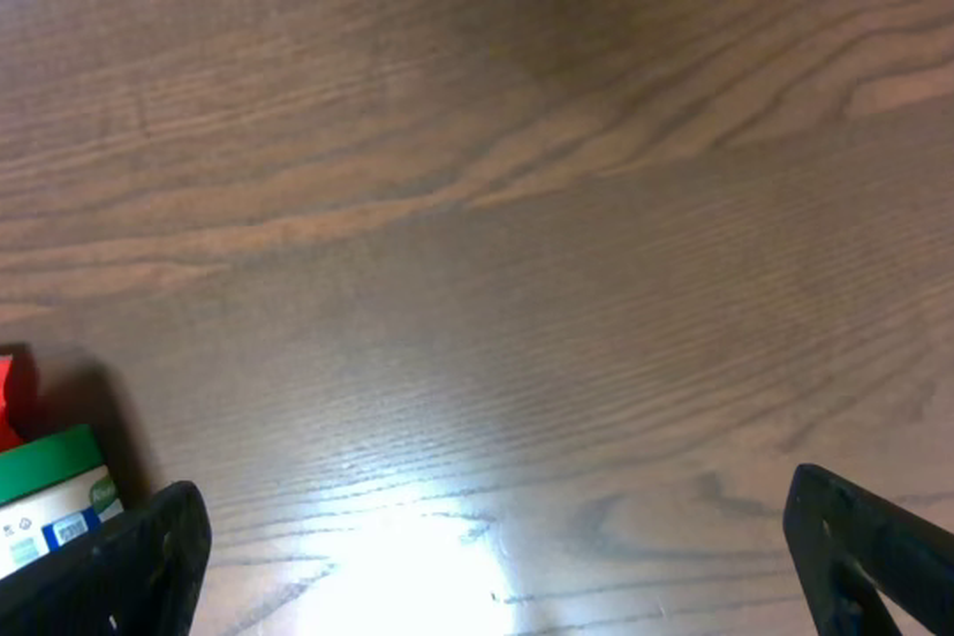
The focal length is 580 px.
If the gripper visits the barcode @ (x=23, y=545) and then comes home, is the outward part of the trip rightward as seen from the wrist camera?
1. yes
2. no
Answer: 2. no
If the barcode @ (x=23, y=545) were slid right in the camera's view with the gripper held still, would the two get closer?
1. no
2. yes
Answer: 2. yes
